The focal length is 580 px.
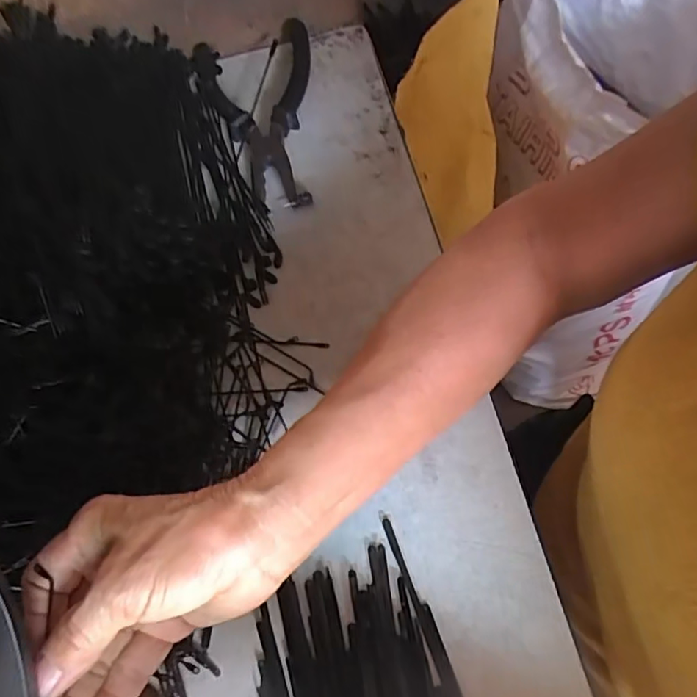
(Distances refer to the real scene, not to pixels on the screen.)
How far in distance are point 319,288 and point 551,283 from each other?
0.502ft

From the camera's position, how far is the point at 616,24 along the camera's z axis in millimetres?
808

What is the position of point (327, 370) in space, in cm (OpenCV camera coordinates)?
(-1.3, 1.4, 35.0)

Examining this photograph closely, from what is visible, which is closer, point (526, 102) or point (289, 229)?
point (289, 229)

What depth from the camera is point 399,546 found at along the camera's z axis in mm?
299

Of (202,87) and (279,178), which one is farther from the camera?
(202,87)

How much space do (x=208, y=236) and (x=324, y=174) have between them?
97mm

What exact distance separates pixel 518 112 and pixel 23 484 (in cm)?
72.5

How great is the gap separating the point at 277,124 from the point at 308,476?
0.30 meters

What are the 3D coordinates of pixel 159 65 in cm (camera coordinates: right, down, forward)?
(-15.1, -22.5, 47.7)

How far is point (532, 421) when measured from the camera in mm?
520

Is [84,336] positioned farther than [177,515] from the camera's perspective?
Yes

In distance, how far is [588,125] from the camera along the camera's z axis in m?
0.63

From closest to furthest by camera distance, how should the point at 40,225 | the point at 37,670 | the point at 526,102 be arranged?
the point at 37,670, the point at 40,225, the point at 526,102

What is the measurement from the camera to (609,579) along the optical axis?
0.927ft

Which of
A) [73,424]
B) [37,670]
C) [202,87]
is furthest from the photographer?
[202,87]

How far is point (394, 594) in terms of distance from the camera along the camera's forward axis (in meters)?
0.29

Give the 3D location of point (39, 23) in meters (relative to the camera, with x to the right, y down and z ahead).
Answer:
(-0.235, -0.245, 0.455)

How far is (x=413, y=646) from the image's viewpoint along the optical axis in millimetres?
274

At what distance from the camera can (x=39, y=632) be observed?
225 millimetres

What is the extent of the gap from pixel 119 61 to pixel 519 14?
1.624 ft

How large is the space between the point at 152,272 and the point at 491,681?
0.30 meters

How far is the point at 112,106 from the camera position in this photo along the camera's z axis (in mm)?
425
